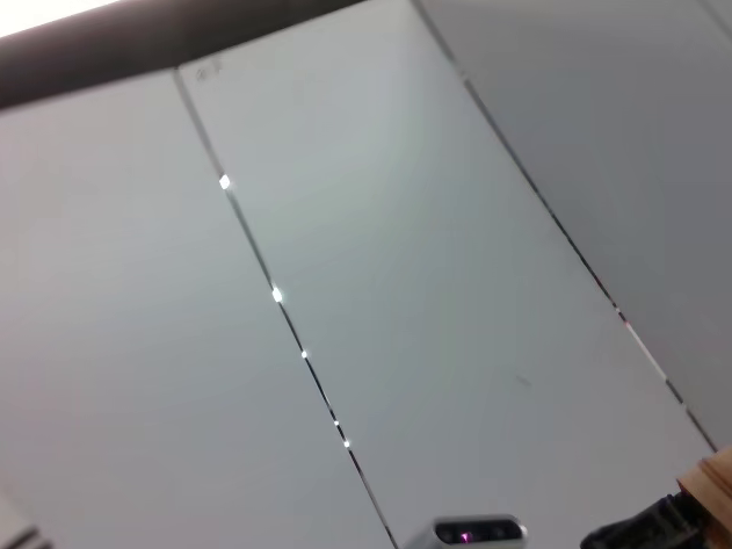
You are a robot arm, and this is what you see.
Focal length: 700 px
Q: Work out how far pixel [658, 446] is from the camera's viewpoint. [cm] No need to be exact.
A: 88 centimetres
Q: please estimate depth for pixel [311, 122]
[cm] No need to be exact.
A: 107 centimetres
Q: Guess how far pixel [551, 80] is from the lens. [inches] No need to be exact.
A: 35 inches
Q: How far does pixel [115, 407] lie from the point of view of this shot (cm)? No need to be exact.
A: 88 centimetres
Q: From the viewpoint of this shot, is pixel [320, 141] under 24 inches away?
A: No
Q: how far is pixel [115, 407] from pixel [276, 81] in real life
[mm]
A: 537 millimetres
